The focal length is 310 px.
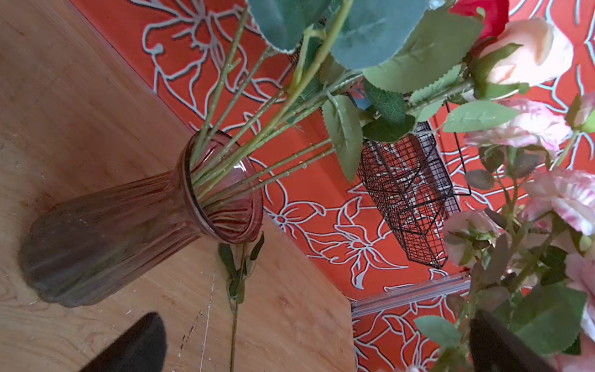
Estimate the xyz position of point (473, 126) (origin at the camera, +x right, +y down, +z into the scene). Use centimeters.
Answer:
(14.5, -4.7, 24.1)

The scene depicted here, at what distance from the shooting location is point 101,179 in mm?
407

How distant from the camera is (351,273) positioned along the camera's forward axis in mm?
934

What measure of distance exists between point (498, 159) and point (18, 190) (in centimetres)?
46.7

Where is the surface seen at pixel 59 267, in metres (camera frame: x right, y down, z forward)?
(-0.210, 0.065, 0.293)

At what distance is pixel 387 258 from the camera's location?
2.904 feet

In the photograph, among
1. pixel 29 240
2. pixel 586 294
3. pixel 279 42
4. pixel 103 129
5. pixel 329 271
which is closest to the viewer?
pixel 279 42

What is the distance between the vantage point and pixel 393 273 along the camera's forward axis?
36.67 inches

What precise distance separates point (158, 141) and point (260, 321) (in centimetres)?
34.7

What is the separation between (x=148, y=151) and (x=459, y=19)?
1.503 feet

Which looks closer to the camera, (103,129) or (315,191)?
(103,129)

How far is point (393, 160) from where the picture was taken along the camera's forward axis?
0.635m

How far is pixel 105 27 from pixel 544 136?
0.588m

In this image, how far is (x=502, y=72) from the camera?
0.198 m

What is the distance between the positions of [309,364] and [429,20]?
68.6 cm

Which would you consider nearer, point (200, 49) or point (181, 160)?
point (181, 160)

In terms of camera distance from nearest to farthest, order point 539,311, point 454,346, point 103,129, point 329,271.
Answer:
point 539,311, point 454,346, point 103,129, point 329,271

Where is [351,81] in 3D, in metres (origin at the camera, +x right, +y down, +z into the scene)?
(0.040, -0.072, 0.216)

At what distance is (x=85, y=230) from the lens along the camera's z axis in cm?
28.5

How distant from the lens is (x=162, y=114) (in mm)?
532

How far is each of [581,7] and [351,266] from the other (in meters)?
0.731

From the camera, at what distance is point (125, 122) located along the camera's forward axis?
0.462 meters

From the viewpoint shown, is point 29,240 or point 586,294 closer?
point 586,294
